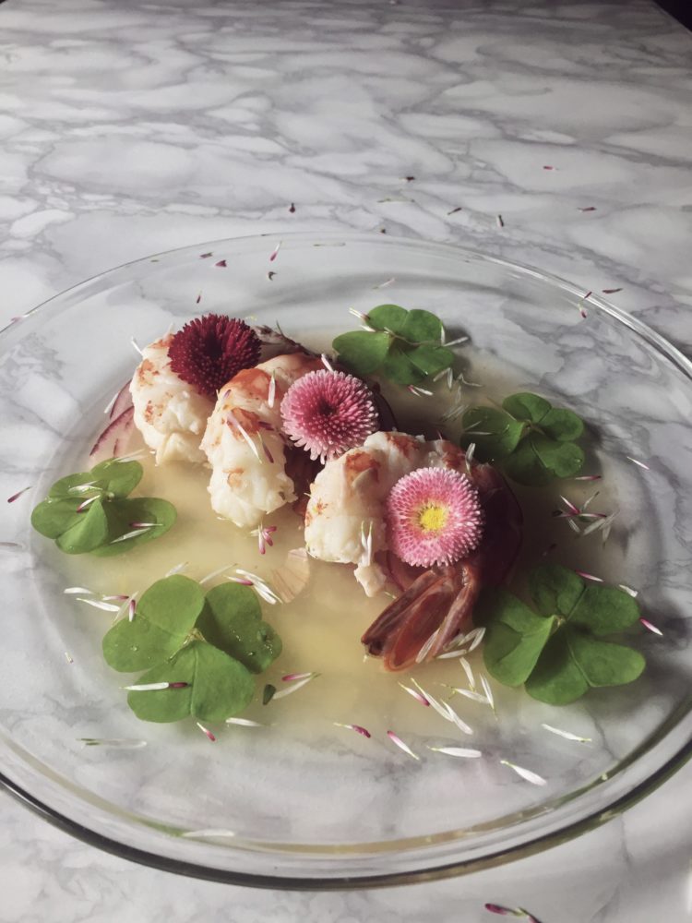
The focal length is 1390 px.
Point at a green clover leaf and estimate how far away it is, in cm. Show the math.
Pixel: (192, 650)
Edge pixels: (111, 665), (275, 633)
Span in the image = sqrt((275 - 111)**2 + (665 - 633)**2) = 167 px
Real span ~ 4.7 cm
Depth = focal length * real span / span in the image = 1390 * 4.7 / 167 = 39.1 cm
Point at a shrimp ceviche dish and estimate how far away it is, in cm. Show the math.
Pixel: (340, 535)
Edge pixels: (50, 489), (636, 595)
Span in the image = sqrt((636 - 50)**2 + (595 - 489)**2) = 596 px
Real span ~ 17.6 cm
Depth = focal length * real span / span in the image = 1390 * 17.6 / 596 = 41.0 cm
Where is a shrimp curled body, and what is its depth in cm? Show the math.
Pixel: (253, 441)
Edge pixels: (234, 522), (275, 356)
Span in the image = sqrt((275 - 234)**2 + (522 - 356)**2) = 171 px
Real span ~ 5.1 cm
Depth = focal length * real span / span in the image = 1390 * 5.1 / 171 = 41.5 cm
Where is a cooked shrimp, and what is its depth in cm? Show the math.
Pixel: (180, 399)
Edge pixels: (139, 430), (276, 330)
Span in the image = sqrt((276 - 139)**2 + (430 - 330)**2) = 170 px
Real span ~ 5.3 cm
Depth = focal length * real span / span in the image = 1390 * 5.3 / 170 = 43.3 cm
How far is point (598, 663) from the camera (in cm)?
38.0
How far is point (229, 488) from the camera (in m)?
0.41
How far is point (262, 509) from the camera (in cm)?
41.6
